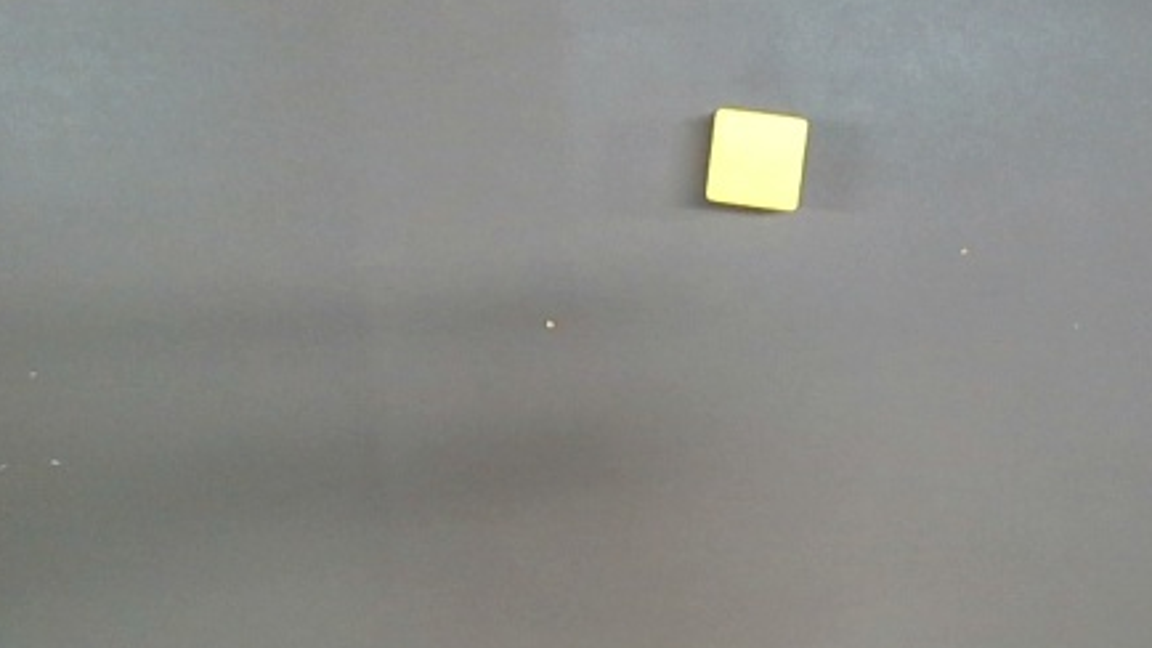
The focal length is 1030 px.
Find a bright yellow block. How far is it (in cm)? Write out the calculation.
Location: (755, 163)
Edge pixels: (751, 208), (762, 113)
Size in the image = sqrt((762 - 751)^2 + (208 - 113)^2) = 96 px
Real size: about 5.1 cm
Depth = focal length * real size / size in the image = 1030 * 5.1 / 96 = 54.7 cm
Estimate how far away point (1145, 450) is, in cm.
62.1
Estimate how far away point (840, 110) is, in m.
0.589
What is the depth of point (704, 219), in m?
0.599
